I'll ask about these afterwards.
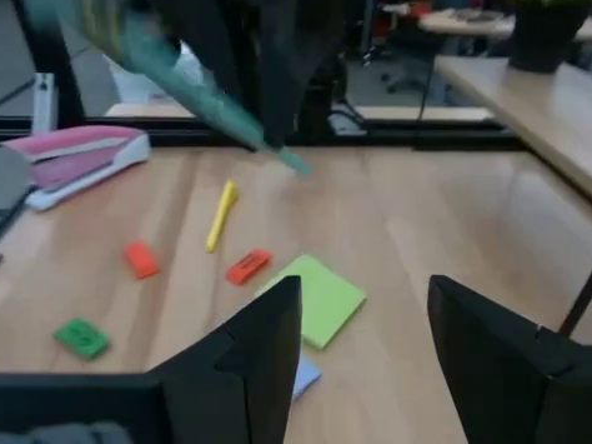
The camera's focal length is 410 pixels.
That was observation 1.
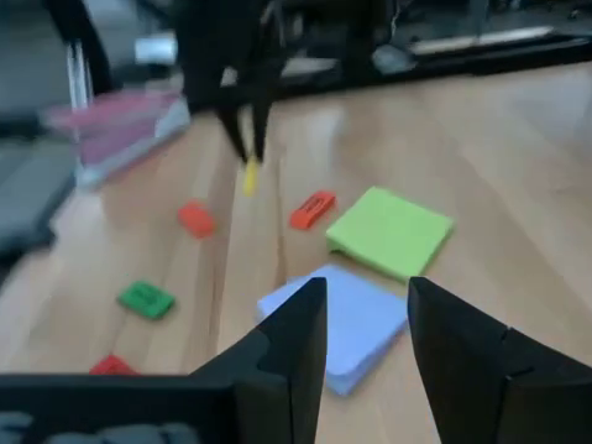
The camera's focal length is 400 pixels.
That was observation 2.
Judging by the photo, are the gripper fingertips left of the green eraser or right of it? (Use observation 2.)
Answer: right
